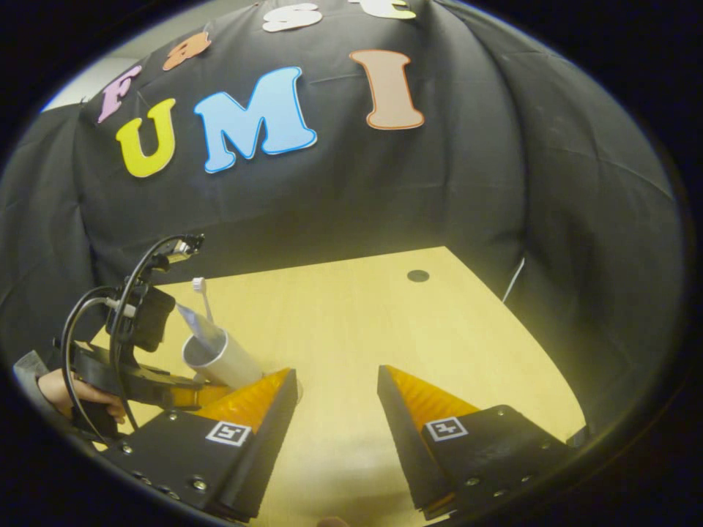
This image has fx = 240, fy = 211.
Q: does the camera sit more than 0.3 meters from the point at [236, 197]
A: yes
Q: does the camera sit more than 0.5 meters from the point at [348, 394]
A: no
Q: does the camera sit more than 1 meter from the point at [181, 261]
A: no
Q: does the camera sit more than 0.4 meters from the point at [355, 410]
A: no
Q: does the camera sit more than 0.05 meters from the point at [215, 410]
A: yes
Q: does the camera sit more than 0.6 meters from the point at [352, 392]
A: no
